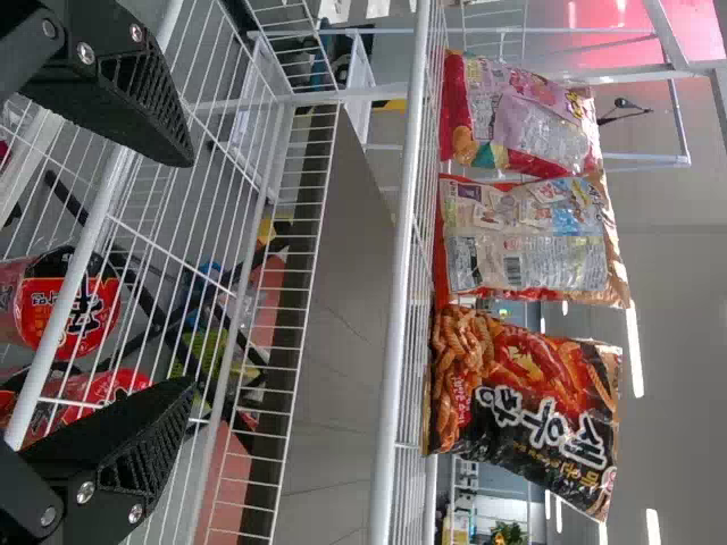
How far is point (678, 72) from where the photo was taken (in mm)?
593

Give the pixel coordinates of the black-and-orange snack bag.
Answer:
[529,409]

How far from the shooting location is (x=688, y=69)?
589 millimetres

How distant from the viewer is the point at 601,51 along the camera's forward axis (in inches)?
69.28
